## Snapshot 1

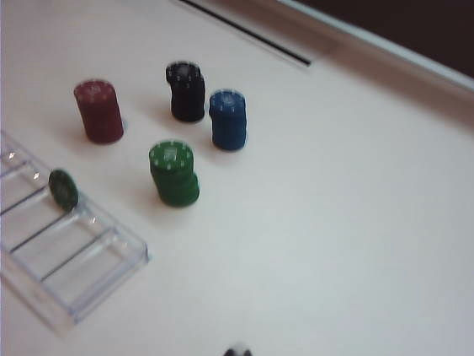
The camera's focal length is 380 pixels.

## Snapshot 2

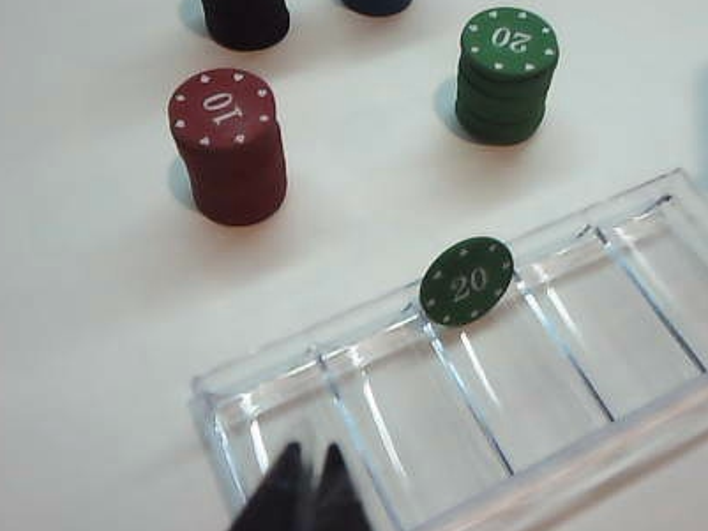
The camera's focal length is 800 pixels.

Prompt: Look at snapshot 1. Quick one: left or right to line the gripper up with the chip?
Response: left

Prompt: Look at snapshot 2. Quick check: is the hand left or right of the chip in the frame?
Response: left

